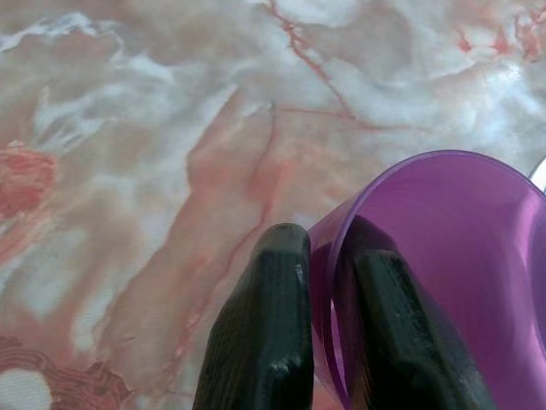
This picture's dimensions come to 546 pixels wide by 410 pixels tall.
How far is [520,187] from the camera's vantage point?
0.348ft

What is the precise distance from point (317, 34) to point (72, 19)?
0.152 meters

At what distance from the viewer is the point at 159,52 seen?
0.770 ft

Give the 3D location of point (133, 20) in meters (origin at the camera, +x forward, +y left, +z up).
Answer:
(0.246, 0.086, 0.114)

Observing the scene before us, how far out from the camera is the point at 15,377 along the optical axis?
0.162 m

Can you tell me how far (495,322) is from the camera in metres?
0.119

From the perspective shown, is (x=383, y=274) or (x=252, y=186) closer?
(x=383, y=274)

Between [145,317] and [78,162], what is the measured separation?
89 millimetres

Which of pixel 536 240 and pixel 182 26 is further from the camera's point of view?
pixel 182 26

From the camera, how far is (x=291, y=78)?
0.738 ft

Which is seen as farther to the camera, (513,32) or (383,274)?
(513,32)

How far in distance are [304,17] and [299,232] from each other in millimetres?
201

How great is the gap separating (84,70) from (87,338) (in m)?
0.150

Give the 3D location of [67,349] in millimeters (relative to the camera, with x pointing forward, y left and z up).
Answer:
(166, 86, -61)

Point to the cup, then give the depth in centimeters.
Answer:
(460, 259), 13.0 centimeters

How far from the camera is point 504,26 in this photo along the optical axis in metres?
0.242

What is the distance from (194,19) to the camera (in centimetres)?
24.6

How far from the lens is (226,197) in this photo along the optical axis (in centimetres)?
19.4
